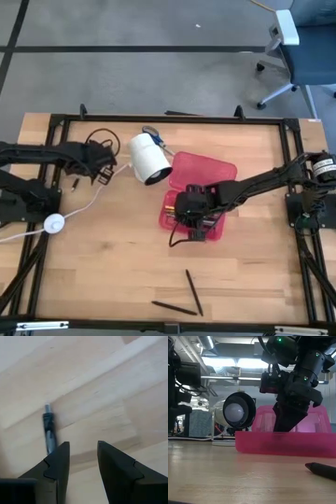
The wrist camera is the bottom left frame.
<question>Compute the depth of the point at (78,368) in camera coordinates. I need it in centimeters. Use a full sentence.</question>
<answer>Measured from the camera, the point at (78,368) is 15.8 cm away.</answer>
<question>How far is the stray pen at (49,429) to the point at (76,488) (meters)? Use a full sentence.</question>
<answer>The real-world distance between the stray pen at (49,429) and the point at (76,488) is approximately 0.067 m.</answer>
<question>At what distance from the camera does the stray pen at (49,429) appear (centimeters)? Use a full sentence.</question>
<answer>The stray pen at (49,429) lies at roughly 15.7 cm from the camera.</answer>
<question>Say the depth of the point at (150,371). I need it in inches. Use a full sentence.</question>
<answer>The estimated depth of the point at (150,371) from the camera is 5.8 in.</answer>
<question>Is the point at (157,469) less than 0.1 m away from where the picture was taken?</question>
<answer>No.</answer>
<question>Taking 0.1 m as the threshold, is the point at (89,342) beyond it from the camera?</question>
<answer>Yes.</answer>
